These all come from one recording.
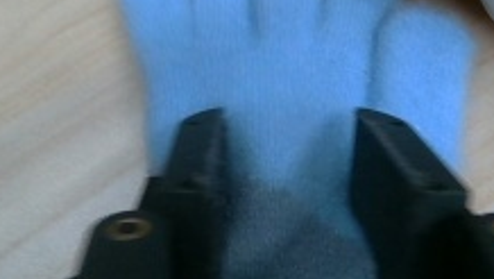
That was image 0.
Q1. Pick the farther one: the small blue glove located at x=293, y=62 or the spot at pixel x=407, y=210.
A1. the small blue glove located at x=293, y=62

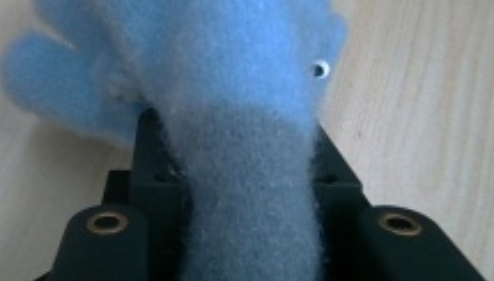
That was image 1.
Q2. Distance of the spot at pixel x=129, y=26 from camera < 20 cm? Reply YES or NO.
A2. YES

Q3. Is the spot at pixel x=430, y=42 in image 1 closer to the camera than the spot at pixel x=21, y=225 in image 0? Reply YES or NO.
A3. NO

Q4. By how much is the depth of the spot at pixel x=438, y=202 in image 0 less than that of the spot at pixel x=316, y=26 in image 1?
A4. 4 cm

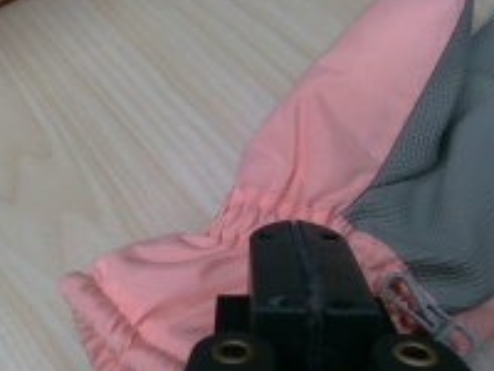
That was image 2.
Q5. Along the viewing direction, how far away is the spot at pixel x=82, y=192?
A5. 20 cm

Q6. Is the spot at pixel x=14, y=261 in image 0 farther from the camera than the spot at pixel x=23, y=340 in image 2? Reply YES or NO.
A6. NO

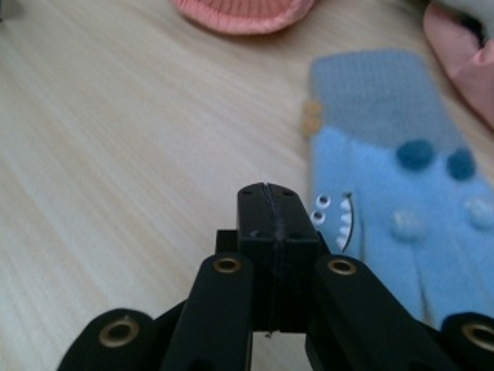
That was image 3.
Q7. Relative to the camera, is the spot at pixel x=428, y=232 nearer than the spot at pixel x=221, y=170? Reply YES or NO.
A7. YES

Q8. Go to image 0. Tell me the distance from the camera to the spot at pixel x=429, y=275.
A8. 7 cm

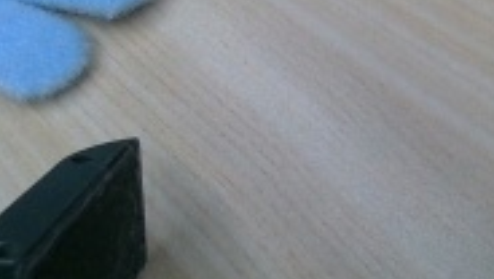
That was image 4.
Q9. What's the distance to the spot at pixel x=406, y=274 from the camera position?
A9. 10 cm

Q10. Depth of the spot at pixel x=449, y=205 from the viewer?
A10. 10 cm

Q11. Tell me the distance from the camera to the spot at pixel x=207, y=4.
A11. 13 cm

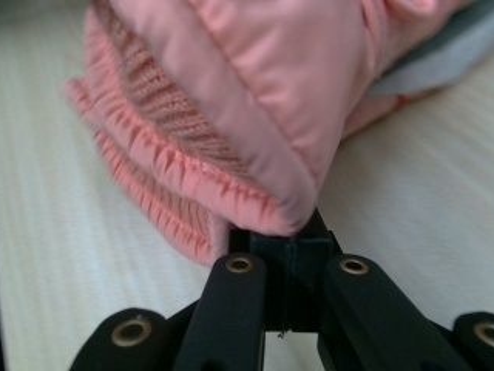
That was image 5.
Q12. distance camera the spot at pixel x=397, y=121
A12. 14 cm

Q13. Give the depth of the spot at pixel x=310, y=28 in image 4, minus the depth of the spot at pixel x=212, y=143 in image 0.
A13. 4 cm

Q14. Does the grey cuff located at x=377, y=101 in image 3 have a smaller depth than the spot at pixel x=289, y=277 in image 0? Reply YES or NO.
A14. NO

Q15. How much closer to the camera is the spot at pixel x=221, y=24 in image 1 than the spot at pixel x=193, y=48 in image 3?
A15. 11 cm

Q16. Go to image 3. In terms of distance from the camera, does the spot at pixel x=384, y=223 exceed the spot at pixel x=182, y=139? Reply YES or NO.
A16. NO

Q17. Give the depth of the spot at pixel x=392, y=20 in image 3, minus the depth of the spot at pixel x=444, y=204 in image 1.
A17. 4 cm

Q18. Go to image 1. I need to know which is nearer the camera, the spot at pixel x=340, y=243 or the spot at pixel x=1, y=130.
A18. the spot at pixel x=340, y=243

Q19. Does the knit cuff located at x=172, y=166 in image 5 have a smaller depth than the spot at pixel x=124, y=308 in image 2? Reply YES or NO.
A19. YES

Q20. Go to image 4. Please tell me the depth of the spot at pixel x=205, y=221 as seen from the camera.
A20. 11 cm

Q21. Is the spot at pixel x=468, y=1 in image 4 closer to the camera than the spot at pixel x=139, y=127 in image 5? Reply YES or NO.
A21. NO

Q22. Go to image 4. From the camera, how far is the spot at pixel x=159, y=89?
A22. 12 cm

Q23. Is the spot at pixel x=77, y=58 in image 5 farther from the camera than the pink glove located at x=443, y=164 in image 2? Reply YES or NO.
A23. YES

